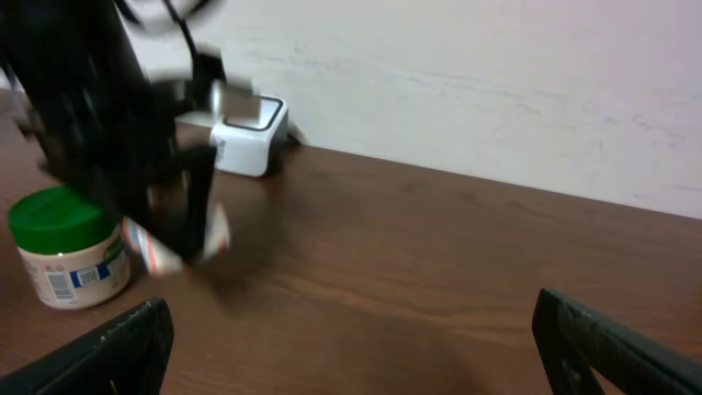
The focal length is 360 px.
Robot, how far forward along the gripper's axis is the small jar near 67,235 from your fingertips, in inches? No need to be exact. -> 6
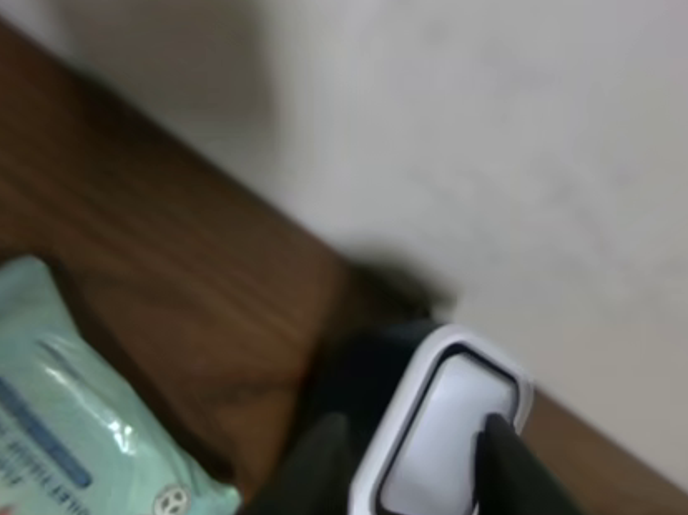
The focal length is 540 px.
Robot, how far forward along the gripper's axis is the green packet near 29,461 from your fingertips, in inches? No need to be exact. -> 2
